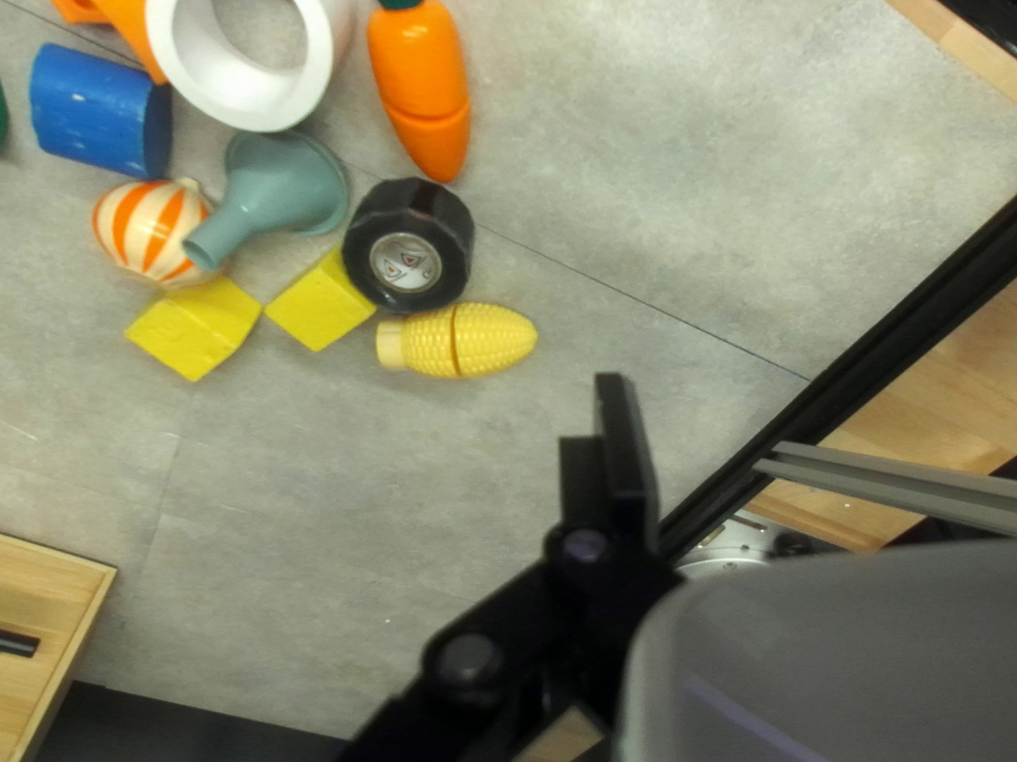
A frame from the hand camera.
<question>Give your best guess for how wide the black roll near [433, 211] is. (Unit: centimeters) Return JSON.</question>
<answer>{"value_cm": 5.6}</answer>
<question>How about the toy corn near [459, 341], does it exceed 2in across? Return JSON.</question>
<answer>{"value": false}</answer>
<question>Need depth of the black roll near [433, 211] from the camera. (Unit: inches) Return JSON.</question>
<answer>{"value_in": 12.8}</answer>
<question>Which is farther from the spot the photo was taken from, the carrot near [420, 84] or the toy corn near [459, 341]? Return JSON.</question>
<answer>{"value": "toy corn"}</answer>
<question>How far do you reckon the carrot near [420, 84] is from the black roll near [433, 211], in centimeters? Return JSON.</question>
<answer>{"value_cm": 5.7}</answer>
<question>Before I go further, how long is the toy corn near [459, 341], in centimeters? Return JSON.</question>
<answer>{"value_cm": 8.0}</answer>
